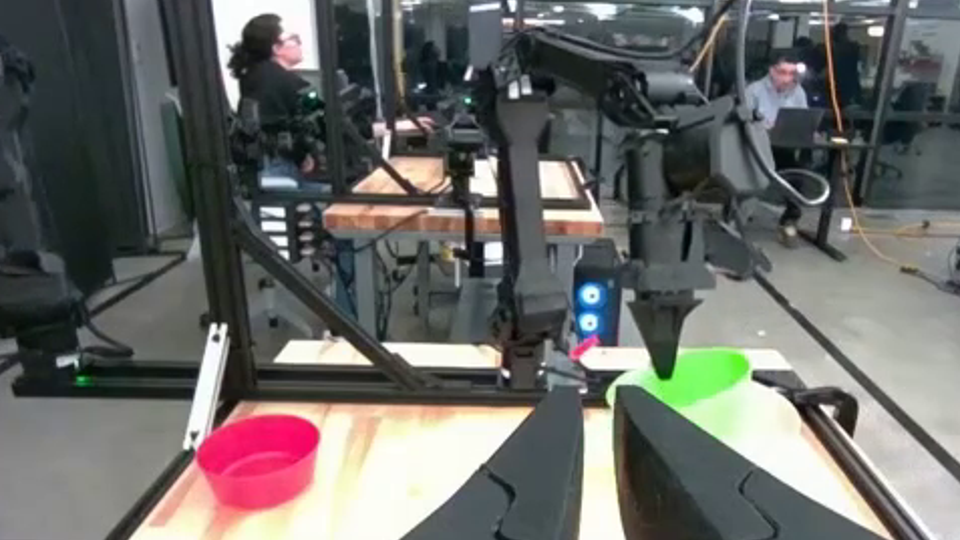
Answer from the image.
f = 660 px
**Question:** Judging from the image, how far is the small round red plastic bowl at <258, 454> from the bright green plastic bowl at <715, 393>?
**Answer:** Roughly 53.4 cm in a straight line.

